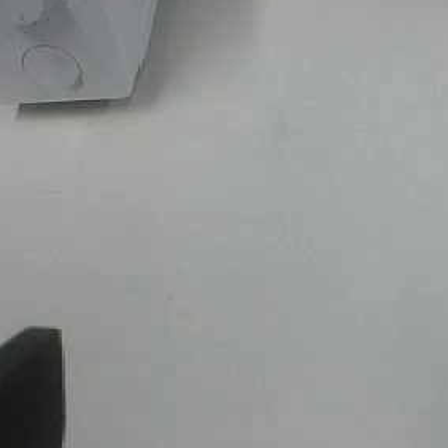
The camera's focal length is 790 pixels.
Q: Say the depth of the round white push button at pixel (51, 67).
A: ~20.0 inches.
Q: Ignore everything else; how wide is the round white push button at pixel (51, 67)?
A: ~1.4 inches.
